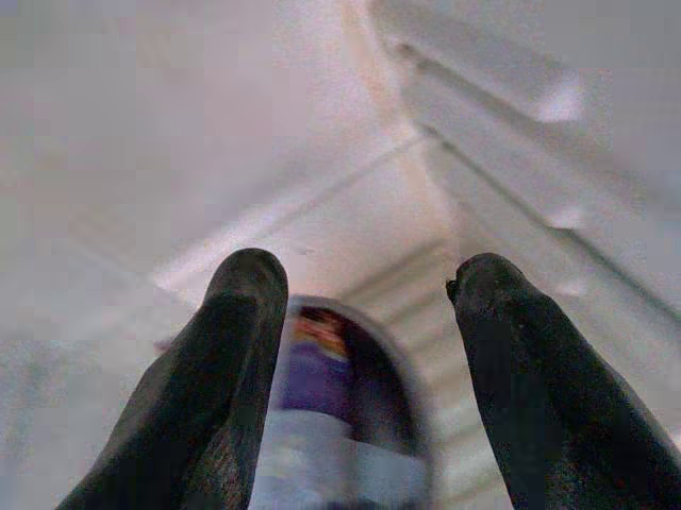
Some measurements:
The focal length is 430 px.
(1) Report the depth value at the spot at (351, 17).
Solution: 23.9 cm, roughly.
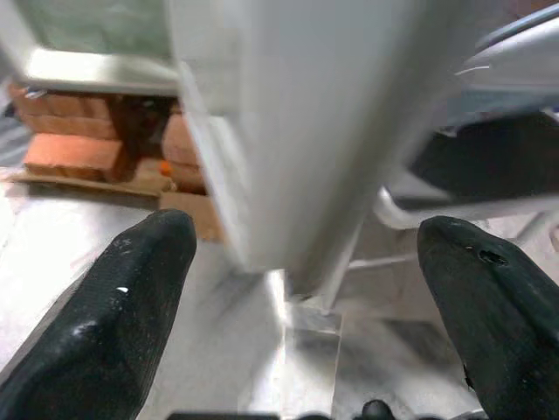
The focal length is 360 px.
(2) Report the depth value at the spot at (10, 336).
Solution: 69.8 cm, roughly.
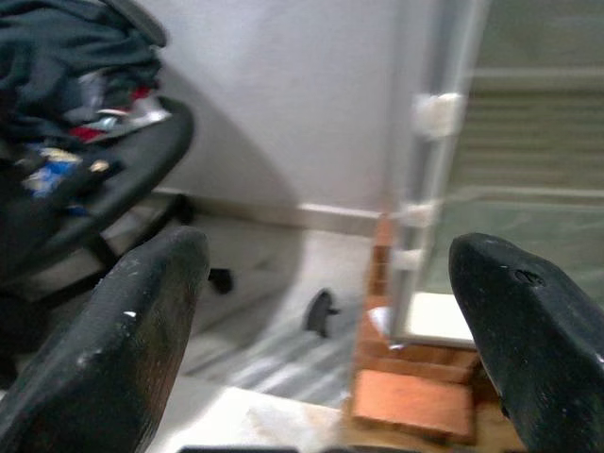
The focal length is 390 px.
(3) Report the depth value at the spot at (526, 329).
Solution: 6.9 cm, roughly.
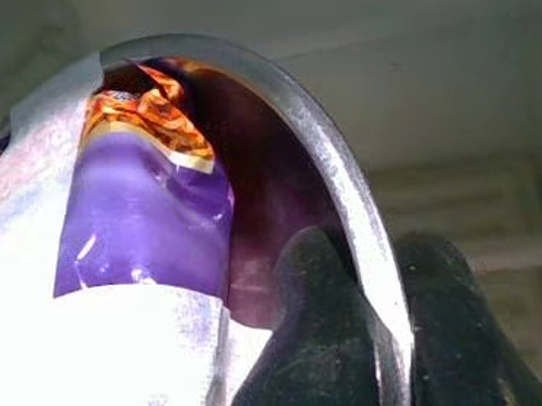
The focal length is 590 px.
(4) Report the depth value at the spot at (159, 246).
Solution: 10.6 cm, roughly.
